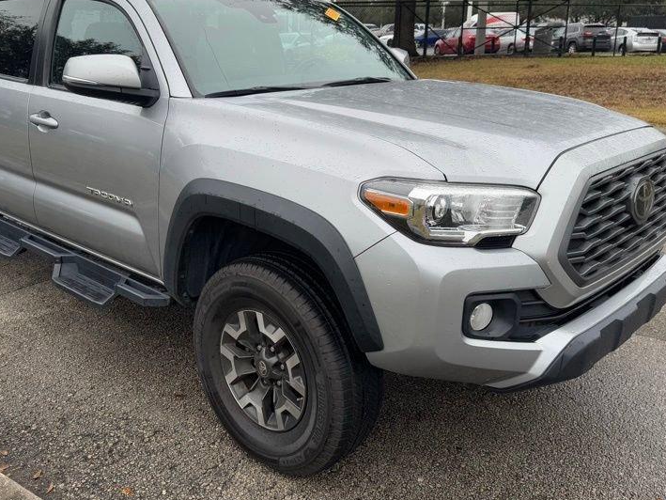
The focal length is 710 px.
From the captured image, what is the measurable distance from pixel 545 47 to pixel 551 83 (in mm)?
12155

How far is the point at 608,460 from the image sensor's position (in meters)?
2.95

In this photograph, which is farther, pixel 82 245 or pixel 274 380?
pixel 82 245

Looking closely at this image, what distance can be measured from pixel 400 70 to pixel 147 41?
1.53 metres

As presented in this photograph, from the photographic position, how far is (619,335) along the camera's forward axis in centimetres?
259

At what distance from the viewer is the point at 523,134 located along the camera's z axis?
257cm

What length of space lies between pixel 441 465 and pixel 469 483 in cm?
14

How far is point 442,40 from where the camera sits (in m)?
26.8

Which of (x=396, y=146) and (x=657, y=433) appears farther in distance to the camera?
(x=657, y=433)

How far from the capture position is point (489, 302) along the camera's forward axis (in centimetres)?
231

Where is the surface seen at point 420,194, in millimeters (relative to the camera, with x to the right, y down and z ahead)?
(271, -175, 2230)

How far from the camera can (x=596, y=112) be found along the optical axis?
3.11 meters

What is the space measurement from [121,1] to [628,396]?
3.00 meters

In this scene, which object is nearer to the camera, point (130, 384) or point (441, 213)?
point (441, 213)

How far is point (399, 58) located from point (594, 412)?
224 cm

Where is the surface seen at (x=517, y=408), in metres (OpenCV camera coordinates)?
(0.83, 0.72, 3.34)

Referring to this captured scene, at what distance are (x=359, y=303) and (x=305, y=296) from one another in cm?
25

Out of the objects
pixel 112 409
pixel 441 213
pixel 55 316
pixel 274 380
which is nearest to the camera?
pixel 441 213

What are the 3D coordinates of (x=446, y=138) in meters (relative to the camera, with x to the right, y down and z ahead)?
(0.40, -0.39, 2.50)

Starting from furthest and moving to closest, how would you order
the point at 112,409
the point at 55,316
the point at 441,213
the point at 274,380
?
1. the point at 55,316
2. the point at 112,409
3. the point at 274,380
4. the point at 441,213

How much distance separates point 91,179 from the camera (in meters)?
3.29

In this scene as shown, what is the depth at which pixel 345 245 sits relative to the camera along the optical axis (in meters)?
2.31

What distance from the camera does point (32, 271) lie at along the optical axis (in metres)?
4.94
